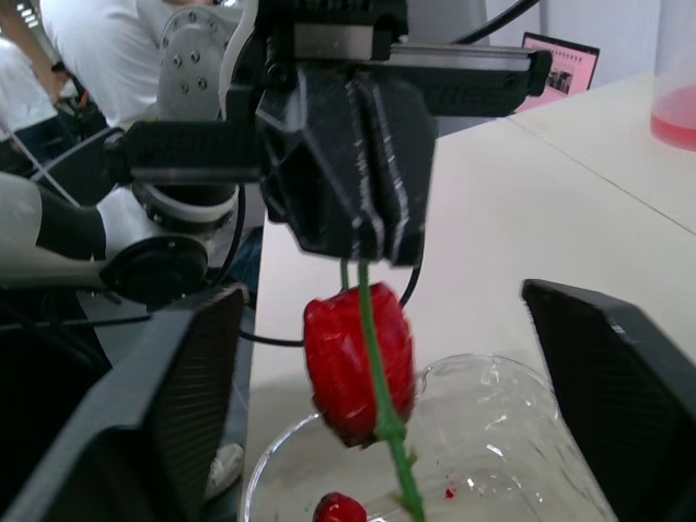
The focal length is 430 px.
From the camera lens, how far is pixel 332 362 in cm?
10.2

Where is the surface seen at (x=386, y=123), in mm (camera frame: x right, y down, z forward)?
(7, -26, 81)

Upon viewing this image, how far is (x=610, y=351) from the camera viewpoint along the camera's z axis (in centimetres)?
6.9

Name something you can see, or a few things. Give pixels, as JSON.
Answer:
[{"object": "green stem", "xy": [384, 437]}]

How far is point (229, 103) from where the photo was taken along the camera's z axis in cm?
12.8

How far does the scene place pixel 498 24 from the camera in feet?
0.463

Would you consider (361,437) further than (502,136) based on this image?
No

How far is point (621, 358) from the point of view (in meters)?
0.066

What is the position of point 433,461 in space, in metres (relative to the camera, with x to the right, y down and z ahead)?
(0.053, 0.124, 0.263)

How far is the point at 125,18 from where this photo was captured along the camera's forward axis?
1124 millimetres

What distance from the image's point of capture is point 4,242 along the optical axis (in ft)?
0.781

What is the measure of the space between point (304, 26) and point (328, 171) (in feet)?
0.165

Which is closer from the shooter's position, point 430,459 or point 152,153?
point 152,153

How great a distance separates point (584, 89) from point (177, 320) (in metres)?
0.951

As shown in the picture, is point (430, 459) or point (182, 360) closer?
point (182, 360)

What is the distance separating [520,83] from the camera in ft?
0.400

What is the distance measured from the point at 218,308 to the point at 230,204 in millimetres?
208

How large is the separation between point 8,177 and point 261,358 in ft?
0.748
